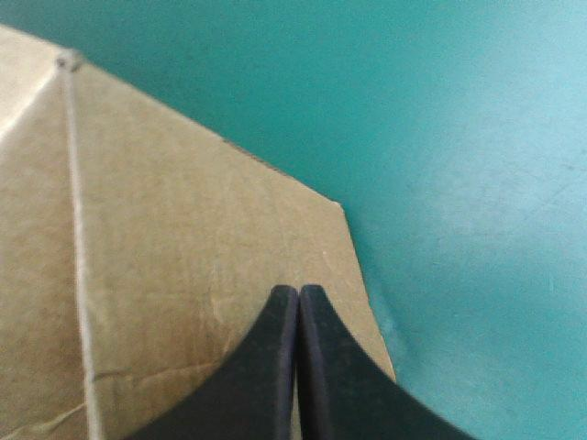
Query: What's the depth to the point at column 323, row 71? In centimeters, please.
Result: The point at column 323, row 71 lies at roughly 28.3 cm from the camera.
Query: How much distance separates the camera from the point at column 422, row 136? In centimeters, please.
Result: The point at column 422, row 136 lies at roughly 25.3 cm from the camera.
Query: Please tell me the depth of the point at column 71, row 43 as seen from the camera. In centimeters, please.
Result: The distance between the lens and the point at column 71, row 43 is 38.8 cm.
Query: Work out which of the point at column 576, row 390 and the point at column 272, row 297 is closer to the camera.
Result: Between the point at column 576, row 390 and the point at column 272, row 297, the lens is nearest to the point at column 272, row 297.
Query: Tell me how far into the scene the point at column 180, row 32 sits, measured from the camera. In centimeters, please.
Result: The point at column 180, row 32 appears at a camera distance of 33.5 cm.
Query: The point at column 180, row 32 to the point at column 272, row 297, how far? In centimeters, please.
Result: Measured in 3D, the distance from the point at column 180, row 32 to the point at column 272, row 297 is 28.1 cm.
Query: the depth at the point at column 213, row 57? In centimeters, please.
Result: The z-distance from the camera to the point at column 213, row 57 is 32.0 cm.
